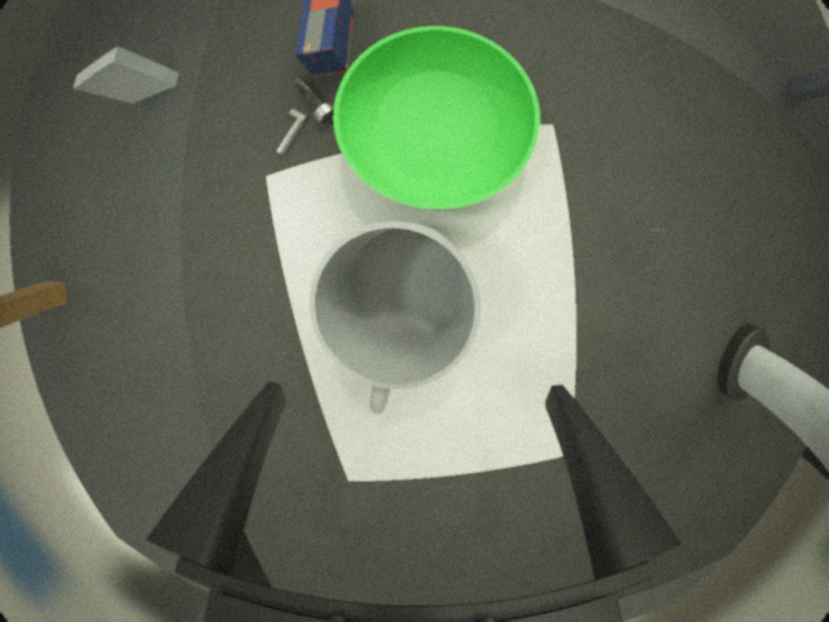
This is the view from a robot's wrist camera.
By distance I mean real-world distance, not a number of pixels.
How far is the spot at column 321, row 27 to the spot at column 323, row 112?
6.5 centimeters

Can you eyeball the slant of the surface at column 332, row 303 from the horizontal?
90°

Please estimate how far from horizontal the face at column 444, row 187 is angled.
36°

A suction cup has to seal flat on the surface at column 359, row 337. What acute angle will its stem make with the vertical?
90°

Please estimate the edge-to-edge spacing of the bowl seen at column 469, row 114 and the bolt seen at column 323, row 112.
1.9 centimeters

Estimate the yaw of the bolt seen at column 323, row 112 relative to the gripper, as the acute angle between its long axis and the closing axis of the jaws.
54°

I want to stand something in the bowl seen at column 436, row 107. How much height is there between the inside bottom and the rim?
3.1 centimeters

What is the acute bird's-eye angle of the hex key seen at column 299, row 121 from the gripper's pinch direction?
55°

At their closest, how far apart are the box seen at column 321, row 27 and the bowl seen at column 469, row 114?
2.0 centimeters

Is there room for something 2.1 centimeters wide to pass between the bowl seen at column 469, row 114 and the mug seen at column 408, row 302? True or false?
false

